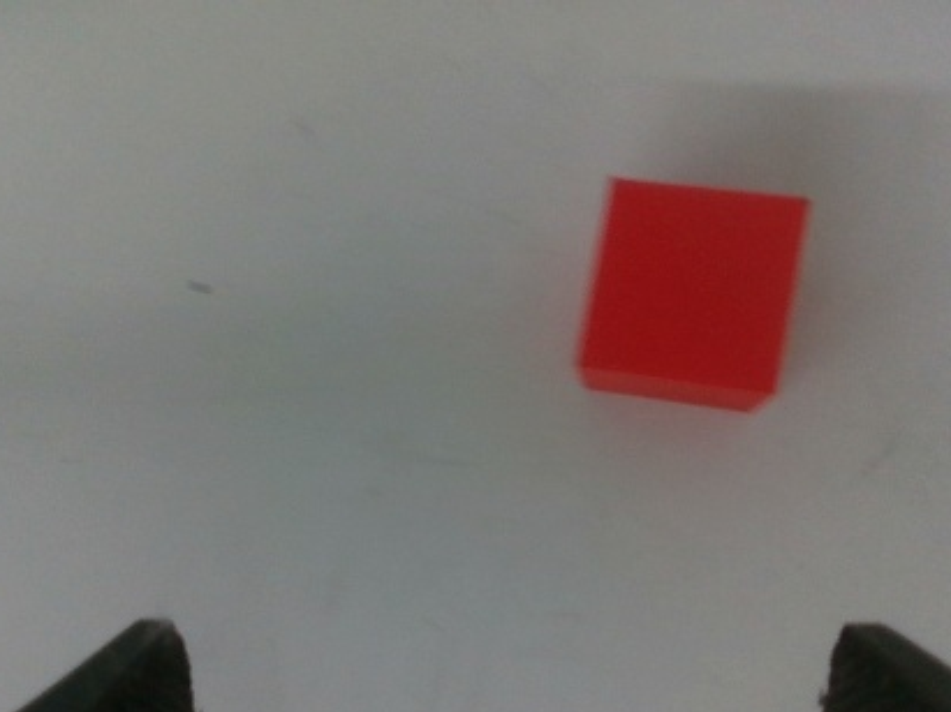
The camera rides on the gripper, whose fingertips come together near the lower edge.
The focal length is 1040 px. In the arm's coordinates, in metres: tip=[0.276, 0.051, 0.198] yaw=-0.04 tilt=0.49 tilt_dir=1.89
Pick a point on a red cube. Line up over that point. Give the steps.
Red cube: pixel (699, 246)
Going straight down, the gripper lands at: (596, 593)
Gap right in the image: about 0.027 m
Gap up in the image: about 0.088 m
Image right, in the arm's axes = (cos(yaw), sin(yaw)) = (cos(-0.04), sin(-0.04)) = (0.999, -0.040)
Image up, in the arm's axes = (-sin(yaw), cos(yaw)) = (0.040, 0.999)
Move = gap right * image right + gap up * image up = 0.027 * (0.999, -0.040) + 0.088 * (0.040, 0.999) = (0.030, 0.087) m
New position = tip + move = (0.276, 0.051) + (0.030, 0.087) = (0.306, 0.138) m
Distance to move = sqrt(0.030^2 + 0.087^2) = 0.092 m
Already lined up (within 0.02 m)? 0.092 >= 0.02, so no
